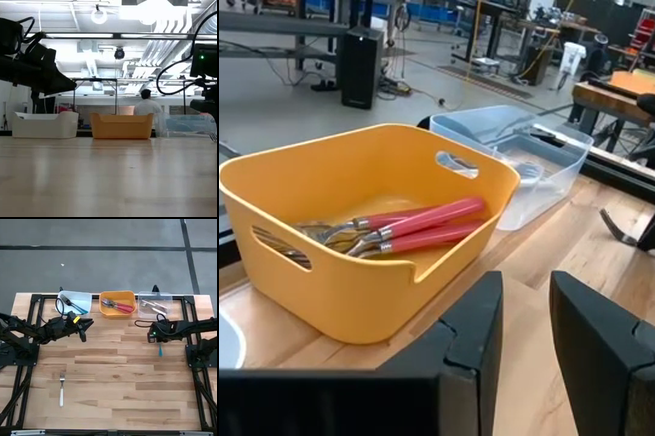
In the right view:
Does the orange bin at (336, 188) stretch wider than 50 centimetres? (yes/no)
no
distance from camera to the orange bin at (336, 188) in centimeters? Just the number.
33.4
